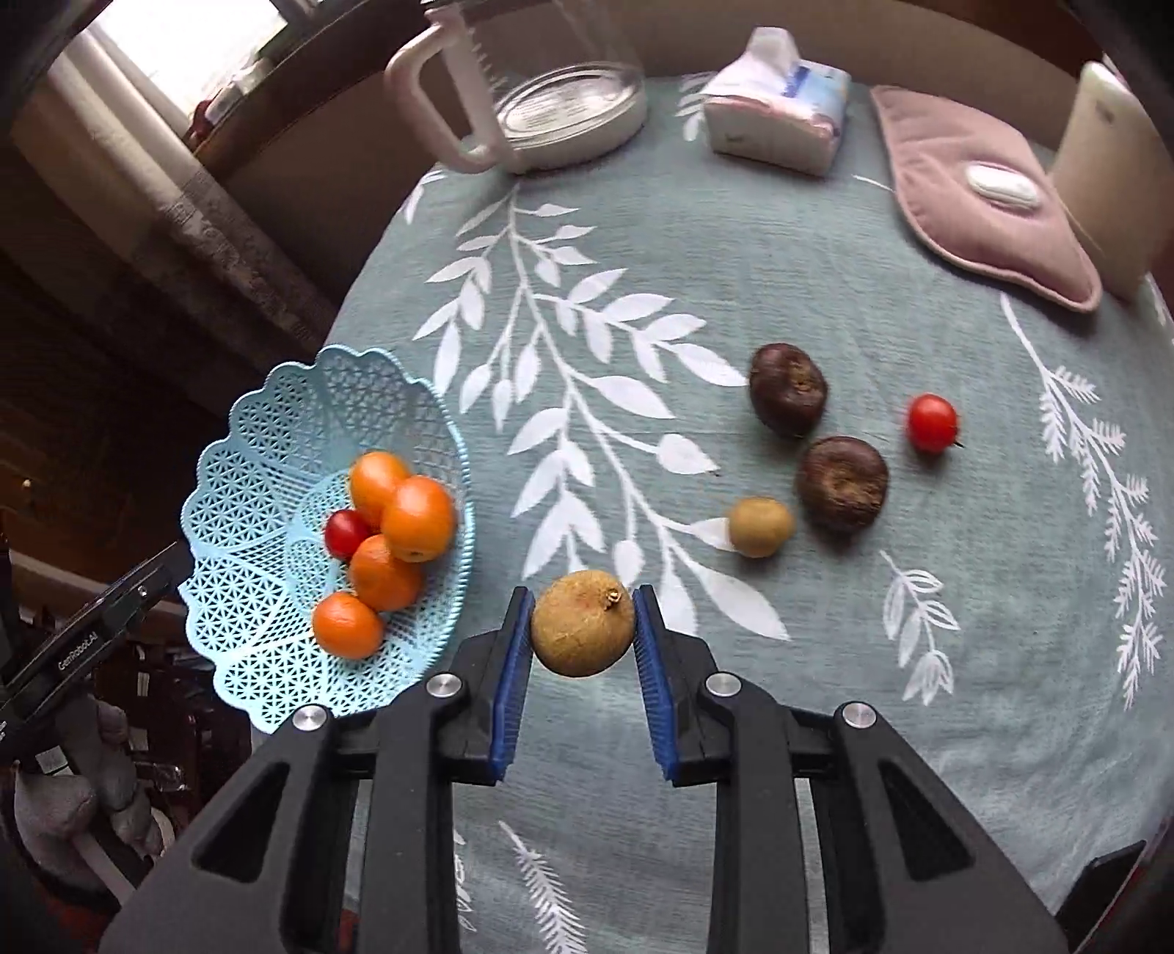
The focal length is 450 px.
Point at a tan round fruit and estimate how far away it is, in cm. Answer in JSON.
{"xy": [584, 624], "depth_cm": 10.3}
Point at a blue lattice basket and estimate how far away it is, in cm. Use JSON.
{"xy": [272, 588], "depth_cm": 24.0}
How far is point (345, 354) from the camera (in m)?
0.226
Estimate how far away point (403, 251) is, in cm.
31.0
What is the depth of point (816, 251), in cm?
21.2
